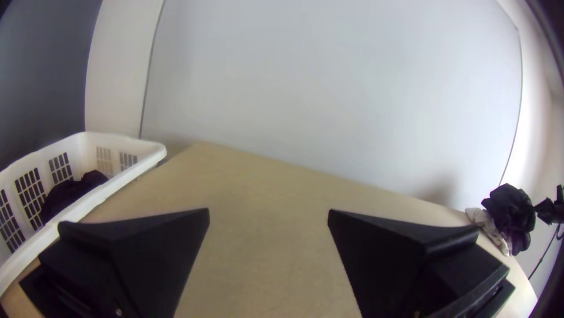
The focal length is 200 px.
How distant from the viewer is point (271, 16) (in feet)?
1.764

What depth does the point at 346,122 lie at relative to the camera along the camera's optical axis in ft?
2.046

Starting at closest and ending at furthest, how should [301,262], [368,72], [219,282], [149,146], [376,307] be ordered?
[376,307]
[219,282]
[301,262]
[149,146]
[368,72]

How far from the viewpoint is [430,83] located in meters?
0.513

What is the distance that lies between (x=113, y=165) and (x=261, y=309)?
0.557 metres

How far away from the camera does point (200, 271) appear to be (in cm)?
20.0

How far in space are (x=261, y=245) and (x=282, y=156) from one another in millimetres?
462

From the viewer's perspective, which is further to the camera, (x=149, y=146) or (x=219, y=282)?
(x=149, y=146)

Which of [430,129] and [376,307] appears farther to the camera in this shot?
[430,129]

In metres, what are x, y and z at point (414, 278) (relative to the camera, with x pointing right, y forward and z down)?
(0.042, 0.040, 0.033)

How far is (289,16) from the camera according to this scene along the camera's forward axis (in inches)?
20.84

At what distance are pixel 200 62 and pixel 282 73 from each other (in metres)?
0.295

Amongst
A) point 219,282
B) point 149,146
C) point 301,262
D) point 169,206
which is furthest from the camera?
point 149,146

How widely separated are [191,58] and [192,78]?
7.9cm

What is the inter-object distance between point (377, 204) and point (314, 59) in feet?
1.524

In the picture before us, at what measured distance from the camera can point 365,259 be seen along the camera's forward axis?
2.67 inches

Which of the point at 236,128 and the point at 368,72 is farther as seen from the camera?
the point at 236,128

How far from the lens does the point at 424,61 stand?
49.0cm

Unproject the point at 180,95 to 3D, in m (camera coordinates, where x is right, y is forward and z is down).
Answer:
(-0.327, 0.681, -0.254)

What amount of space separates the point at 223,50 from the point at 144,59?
14.63 inches

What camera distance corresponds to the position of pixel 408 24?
0.455m

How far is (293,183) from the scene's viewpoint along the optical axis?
0.461 metres

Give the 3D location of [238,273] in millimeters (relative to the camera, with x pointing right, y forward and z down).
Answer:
(-35, 211, 129)
